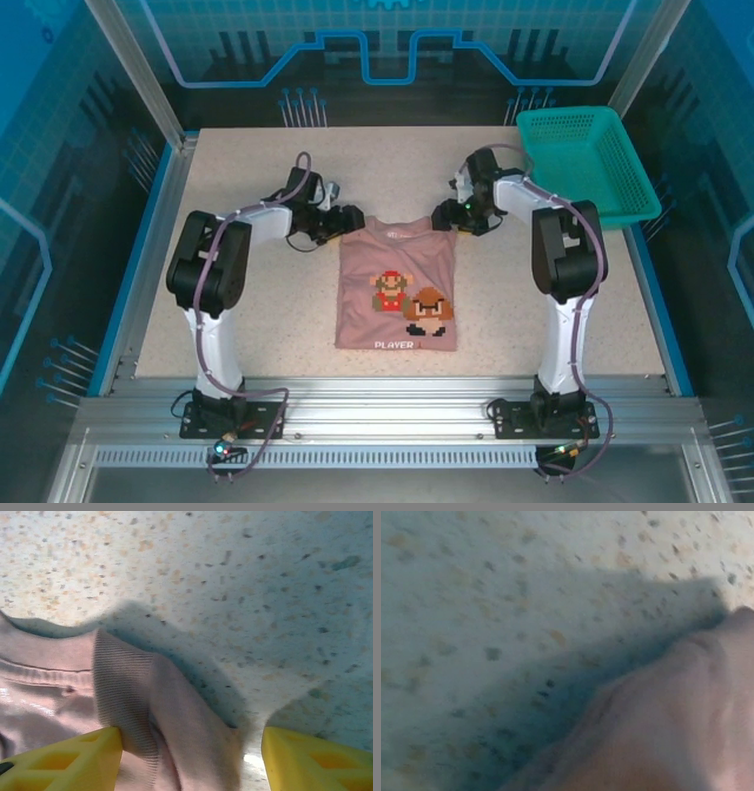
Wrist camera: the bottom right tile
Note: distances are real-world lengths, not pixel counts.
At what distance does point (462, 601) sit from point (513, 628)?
0.038 ft

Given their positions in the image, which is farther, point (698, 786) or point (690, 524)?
point (690, 524)

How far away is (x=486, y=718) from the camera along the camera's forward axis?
99 mm

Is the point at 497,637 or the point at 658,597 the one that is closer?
the point at 497,637

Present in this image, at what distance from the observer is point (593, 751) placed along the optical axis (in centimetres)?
8.8

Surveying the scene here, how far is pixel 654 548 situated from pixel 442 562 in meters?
0.05

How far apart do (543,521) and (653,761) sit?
0.06 meters

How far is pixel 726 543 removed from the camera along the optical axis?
0.13m

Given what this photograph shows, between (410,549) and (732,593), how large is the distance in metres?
0.09

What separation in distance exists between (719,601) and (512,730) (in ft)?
0.23

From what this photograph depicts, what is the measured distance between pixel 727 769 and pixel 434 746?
0.06m

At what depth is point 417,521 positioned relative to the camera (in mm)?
91

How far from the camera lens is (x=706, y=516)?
0.13 metres

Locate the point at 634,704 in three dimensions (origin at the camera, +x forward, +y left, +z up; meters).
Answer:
(0.091, -0.013, -0.010)

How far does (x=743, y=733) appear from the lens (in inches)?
4.12

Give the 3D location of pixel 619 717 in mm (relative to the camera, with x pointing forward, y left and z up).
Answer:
(90, -10, -13)

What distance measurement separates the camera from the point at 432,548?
9.3 centimetres

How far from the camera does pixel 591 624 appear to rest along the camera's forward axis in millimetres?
110

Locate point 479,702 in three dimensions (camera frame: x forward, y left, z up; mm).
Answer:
(98, 17, -10)

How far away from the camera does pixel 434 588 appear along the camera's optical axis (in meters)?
0.09
